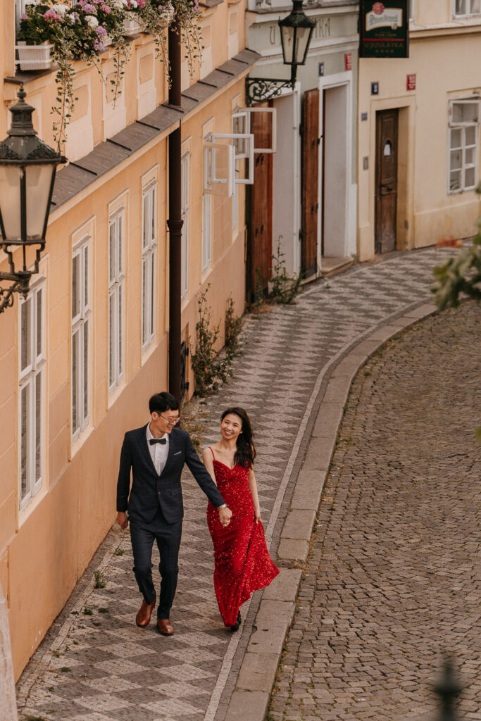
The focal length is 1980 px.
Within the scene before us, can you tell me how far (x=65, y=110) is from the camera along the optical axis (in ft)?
39.6

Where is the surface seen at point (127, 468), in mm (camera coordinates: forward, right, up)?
(11862, -674, -647)

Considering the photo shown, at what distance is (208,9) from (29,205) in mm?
12622

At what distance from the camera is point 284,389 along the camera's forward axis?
69.4ft

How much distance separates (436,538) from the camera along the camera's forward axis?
14711 mm

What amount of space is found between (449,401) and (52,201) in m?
10.7

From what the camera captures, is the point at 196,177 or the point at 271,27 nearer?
the point at 196,177

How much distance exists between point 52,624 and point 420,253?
21.7m

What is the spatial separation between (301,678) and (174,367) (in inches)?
280

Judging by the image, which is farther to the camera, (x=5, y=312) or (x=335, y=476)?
(x=335, y=476)

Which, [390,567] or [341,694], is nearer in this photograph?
[341,694]

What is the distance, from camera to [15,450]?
34.3 feet

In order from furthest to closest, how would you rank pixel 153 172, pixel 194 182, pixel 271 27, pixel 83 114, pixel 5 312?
1. pixel 271 27
2. pixel 194 182
3. pixel 153 172
4. pixel 83 114
5. pixel 5 312

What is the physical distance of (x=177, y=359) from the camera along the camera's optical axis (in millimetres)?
18083

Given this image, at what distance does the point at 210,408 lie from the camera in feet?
65.1

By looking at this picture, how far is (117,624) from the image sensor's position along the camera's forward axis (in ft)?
40.0

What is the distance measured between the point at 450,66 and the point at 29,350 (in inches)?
895

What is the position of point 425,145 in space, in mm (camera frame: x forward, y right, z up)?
(32676, 3052, 3545)

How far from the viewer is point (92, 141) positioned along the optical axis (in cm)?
1322

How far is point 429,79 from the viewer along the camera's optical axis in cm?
3220

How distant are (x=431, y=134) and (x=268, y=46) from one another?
24.5 ft

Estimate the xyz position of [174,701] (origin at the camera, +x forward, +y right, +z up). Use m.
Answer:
(10.63, -0.35, -1.83)

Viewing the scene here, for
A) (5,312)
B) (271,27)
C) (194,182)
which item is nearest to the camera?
(5,312)
